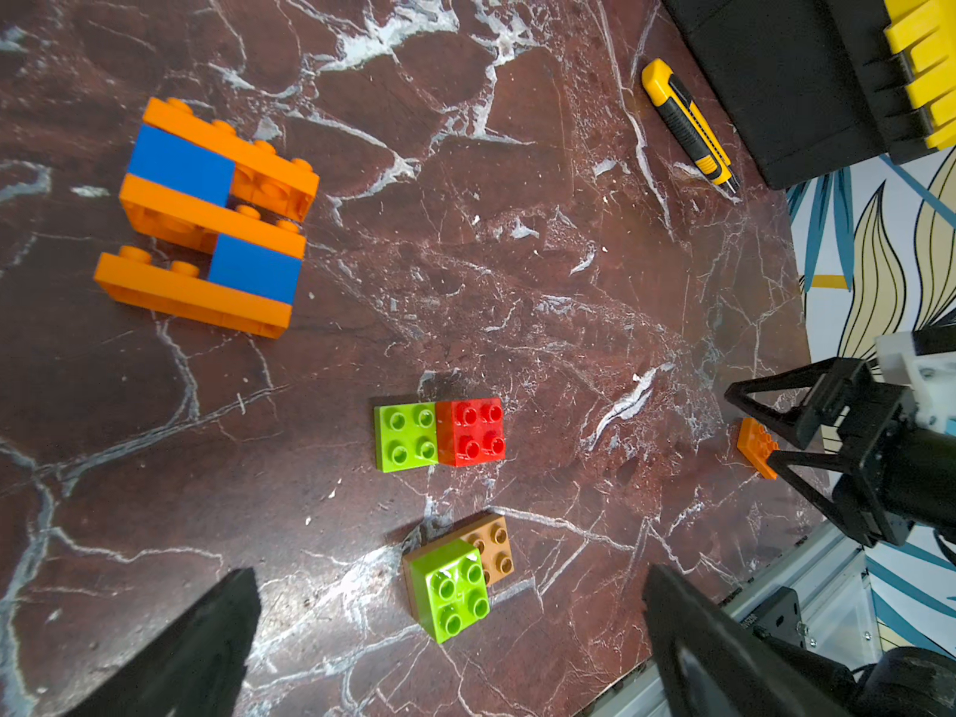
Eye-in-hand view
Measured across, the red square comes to 3.6 cm.
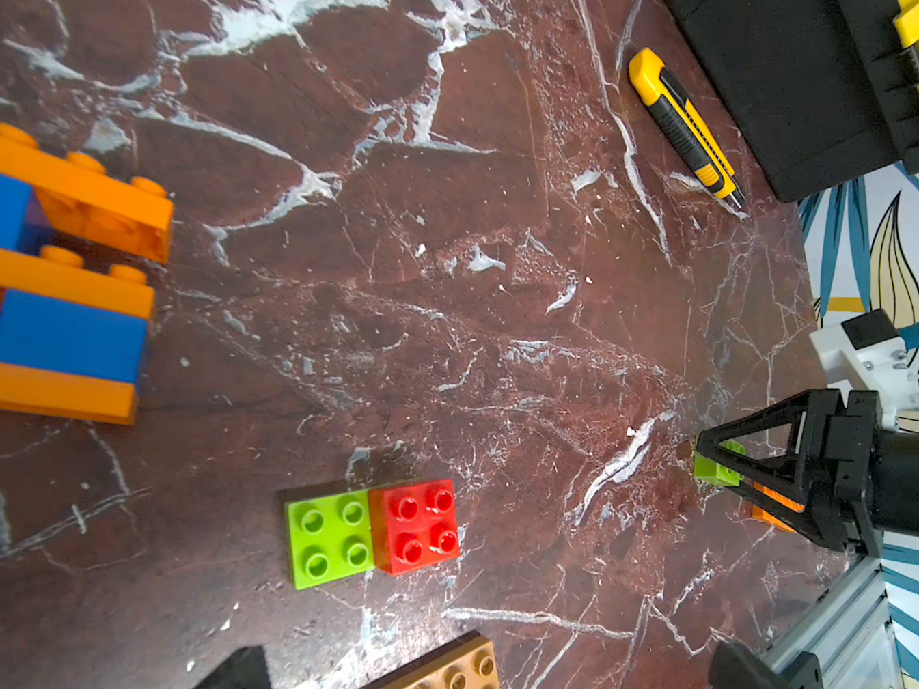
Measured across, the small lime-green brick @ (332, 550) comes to 3.2 cm.
